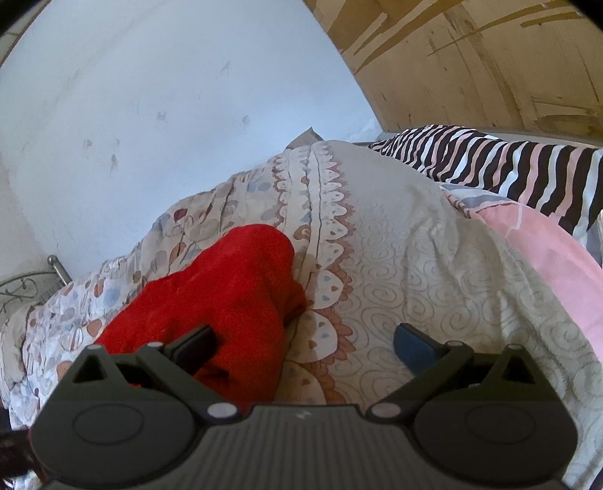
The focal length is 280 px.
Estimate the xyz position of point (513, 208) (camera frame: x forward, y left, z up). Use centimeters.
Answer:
(19.4, -18.4, 4.8)

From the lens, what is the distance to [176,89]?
1.184 m

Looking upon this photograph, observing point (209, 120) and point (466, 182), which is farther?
point (209, 120)

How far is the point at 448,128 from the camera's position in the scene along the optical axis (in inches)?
17.06

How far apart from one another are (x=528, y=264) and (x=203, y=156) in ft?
4.999

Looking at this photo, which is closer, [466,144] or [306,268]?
[306,268]

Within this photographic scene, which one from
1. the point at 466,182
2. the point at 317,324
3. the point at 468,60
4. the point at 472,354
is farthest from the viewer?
the point at 468,60

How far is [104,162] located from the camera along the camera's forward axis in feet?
4.208

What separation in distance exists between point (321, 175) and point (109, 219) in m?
1.570

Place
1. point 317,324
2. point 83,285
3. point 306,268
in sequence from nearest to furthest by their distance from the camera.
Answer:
point 317,324 < point 306,268 < point 83,285

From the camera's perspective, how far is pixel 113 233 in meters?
1.463

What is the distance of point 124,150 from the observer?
1278 mm

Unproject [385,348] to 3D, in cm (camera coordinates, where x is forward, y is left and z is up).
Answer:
(12.9, -3.9, -4.2)

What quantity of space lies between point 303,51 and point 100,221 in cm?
157.1

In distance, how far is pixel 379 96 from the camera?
1.118m

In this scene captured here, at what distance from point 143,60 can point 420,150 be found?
159.0cm

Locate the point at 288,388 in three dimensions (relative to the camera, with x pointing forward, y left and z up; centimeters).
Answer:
(13.4, 0.9, -6.5)

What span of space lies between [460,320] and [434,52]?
82.1cm

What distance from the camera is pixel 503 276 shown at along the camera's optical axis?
11.7 centimetres

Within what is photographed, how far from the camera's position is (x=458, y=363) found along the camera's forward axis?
0.235 ft

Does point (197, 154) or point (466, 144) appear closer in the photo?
point (466, 144)

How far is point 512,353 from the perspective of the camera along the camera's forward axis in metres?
0.068

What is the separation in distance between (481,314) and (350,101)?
4.859 feet
